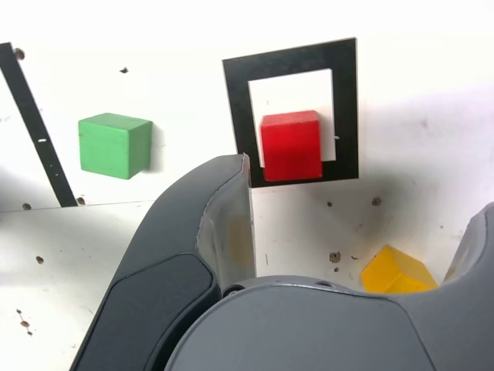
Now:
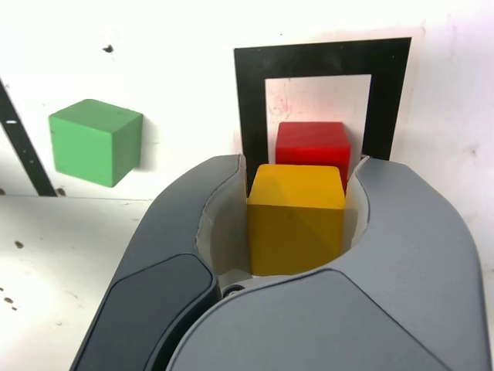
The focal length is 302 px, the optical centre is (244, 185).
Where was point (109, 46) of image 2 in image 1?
[125, 68]
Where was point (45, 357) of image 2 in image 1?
out of view
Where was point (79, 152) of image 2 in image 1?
[101, 150]
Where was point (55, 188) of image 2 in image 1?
[76, 198]
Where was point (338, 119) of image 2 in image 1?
[310, 108]
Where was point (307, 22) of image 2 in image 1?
[276, 34]
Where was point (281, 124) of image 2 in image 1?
[264, 116]
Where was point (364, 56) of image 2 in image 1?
[323, 55]
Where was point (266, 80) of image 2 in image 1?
[249, 82]
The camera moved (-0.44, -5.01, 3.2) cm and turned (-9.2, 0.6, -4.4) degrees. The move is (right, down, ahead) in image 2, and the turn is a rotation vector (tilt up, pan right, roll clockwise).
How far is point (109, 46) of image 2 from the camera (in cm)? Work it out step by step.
Match in image 1: (125, 68)
Lens distortion: small
Corrected for the turn = (125, 68) rotated by (9.2, -0.6, 4.4) degrees = (123, -3)
Parallax in y = -3 - 46 = -49 px
Pixels from centre = -3 - 185 = -188 px
Depth = (focal length * move down - pixels from centre * move ahead) / parallax = (302 * (-5.01) - (-188) * 3.2) / (-49) = (-1513.02 - (-601.6)) / (-49) = -911.42 / (-49) = 18.6 cm
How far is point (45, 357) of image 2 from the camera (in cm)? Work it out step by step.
Match in image 1: out of view, so can't triangulate
Depth: about 43.7 cm
